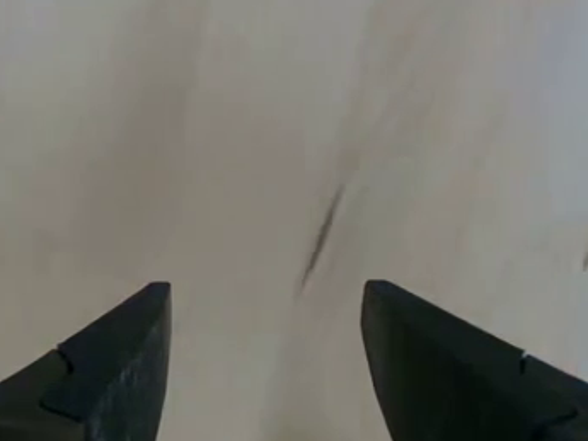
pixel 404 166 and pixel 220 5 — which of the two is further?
pixel 404 166

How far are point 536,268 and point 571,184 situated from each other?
0.028 metres

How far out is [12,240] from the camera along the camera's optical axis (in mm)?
141

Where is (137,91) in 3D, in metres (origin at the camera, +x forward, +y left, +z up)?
(0.144, 0.042, 0.035)

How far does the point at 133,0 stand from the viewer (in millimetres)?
140

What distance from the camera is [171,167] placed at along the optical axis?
15.0 cm

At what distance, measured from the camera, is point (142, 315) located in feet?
0.279

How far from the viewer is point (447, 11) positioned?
0.539ft

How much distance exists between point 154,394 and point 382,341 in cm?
3.9

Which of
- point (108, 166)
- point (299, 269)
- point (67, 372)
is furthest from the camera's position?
point (299, 269)

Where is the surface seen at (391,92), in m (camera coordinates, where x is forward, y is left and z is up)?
(0.164, -0.027, 0.037)

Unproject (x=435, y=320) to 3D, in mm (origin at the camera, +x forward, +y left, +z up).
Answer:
(89, -21, -15)

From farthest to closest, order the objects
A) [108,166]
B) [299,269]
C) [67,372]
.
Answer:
[299,269], [108,166], [67,372]

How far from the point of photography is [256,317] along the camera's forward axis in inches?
6.50

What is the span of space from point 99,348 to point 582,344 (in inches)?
6.87

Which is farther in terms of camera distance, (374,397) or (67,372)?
(374,397)

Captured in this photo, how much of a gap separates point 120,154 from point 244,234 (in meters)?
0.042

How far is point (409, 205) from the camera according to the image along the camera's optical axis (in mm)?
172

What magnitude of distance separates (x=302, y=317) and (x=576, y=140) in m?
0.099

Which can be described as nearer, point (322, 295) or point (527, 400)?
point (527, 400)

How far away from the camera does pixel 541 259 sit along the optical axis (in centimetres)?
18.7

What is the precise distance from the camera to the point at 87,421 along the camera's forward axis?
57mm

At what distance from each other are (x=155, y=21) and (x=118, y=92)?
0.022 meters
